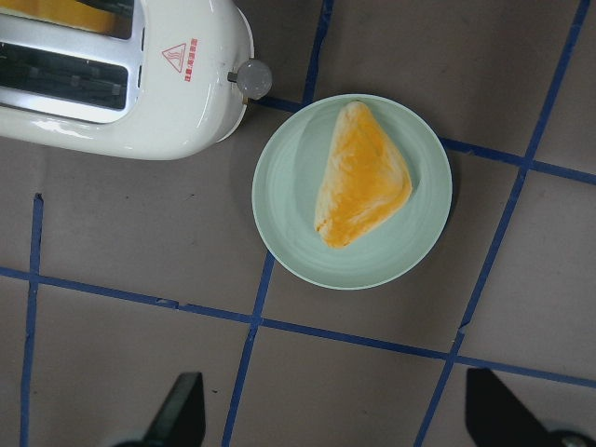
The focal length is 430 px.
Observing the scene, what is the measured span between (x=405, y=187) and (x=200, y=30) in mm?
240

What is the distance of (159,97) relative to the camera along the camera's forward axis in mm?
269

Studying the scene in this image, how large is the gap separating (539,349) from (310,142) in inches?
14.69

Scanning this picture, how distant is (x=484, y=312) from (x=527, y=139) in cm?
20.0

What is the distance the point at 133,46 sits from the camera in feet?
0.866

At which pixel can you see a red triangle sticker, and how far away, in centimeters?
[177,57], 26.2 centimeters

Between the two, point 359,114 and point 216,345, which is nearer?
point 359,114

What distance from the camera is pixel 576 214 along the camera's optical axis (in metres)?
0.469

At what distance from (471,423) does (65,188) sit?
1.429 ft

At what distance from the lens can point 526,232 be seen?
18.61 inches

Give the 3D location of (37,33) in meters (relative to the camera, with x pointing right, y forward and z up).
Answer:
(-0.162, 0.261, 0.114)

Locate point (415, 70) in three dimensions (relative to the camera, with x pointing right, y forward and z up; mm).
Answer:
(110, 419, 147)

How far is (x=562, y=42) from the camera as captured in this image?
0.417 meters

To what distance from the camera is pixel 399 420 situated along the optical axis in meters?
0.539

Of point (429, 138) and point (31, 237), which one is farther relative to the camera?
point (31, 237)

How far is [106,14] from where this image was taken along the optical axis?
0.261 meters

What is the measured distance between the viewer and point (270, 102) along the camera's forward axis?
1.390 feet

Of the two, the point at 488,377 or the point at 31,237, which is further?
the point at 31,237
